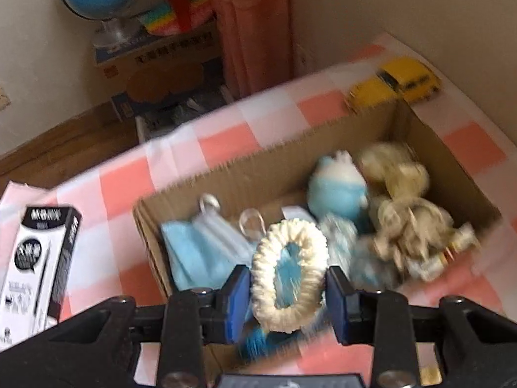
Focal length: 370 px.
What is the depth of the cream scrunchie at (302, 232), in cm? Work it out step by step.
True size ~ 4.7 cm
Edge pixels: (282, 331), (295, 219)
Size in the image = sqrt((295 - 282)**2 + (331 - 219)**2) = 113 px
Distance from the camera = focal length * true size / size in the image = 370 * 4.7 / 113 = 15.4 cm
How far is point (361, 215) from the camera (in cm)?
26.6
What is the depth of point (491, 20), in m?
0.309
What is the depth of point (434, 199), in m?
0.292
